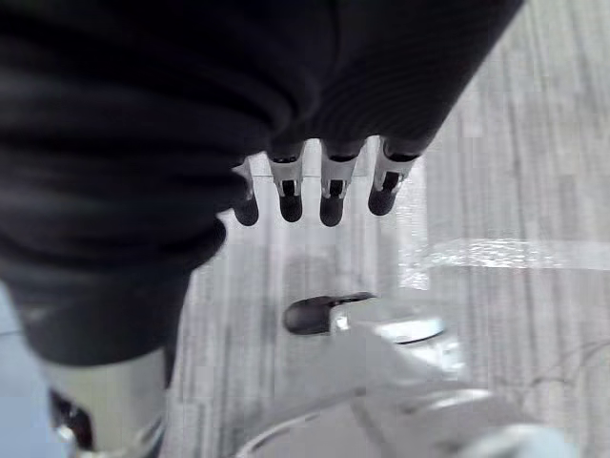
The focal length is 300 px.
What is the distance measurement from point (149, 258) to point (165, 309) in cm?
1.5

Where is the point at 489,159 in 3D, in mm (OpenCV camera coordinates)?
(381, -159, 572)

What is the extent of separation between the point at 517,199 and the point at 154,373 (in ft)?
2.202

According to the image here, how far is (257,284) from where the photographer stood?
600 mm

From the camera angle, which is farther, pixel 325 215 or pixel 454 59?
pixel 325 215

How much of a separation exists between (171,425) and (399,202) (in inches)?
24.46

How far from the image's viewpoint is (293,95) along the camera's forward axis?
0.216ft

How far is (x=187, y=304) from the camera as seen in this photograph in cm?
61.0

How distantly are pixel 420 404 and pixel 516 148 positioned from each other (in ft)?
1.904

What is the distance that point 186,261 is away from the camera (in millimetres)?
70

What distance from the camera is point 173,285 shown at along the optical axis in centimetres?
7.1

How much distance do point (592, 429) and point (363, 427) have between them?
59.9 cm

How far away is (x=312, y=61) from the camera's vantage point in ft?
0.198

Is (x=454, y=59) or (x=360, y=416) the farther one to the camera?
(x=360, y=416)

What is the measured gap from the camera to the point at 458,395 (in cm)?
19.6

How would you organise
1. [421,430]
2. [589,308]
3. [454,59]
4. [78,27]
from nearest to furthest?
1. [78,27]
2. [454,59]
3. [421,430]
4. [589,308]

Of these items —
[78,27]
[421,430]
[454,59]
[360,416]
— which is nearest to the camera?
[78,27]

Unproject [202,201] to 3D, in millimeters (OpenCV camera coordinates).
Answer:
(-19, -9, 67)

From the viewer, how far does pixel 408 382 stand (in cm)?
22.4

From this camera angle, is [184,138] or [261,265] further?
[261,265]

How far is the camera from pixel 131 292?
6.3 centimetres

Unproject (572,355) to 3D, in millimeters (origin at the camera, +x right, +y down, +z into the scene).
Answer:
(491, 194, 515)

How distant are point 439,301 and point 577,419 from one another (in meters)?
0.294
